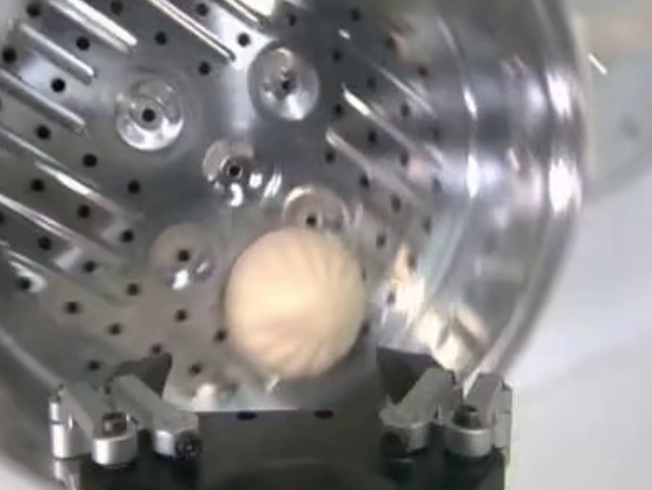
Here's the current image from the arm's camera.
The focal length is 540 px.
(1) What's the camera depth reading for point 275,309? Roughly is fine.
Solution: 257 millimetres
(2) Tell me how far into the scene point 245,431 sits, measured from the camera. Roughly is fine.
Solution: 156 millimetres
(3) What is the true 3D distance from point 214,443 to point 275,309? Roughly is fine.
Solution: 111 millimetres
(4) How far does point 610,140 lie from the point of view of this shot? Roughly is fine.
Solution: 544 millimetres
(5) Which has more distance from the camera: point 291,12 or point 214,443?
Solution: point 291,12
